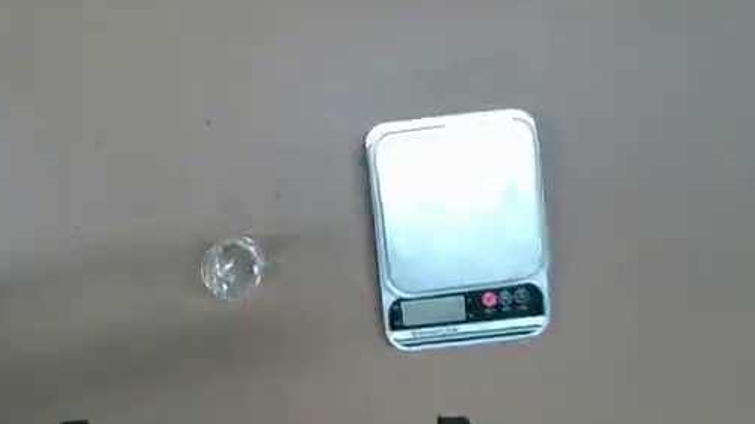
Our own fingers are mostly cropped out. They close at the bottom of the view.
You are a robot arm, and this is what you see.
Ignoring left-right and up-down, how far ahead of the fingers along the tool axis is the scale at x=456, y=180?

Projected onto the approach axis, the distance from the fingertips to the scale at x=456, y=180 comes to 13.7 inches.

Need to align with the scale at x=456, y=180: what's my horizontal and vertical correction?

Along its own axes, the gripper should go toward the scale at x=456, y=180 by 5.4 inches right and 1.8 inches up.

